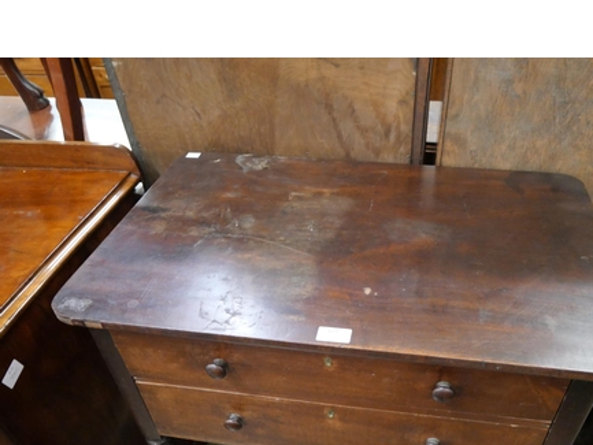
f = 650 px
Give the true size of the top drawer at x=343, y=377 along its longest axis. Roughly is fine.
578 mm
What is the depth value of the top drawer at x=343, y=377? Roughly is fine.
849 mm
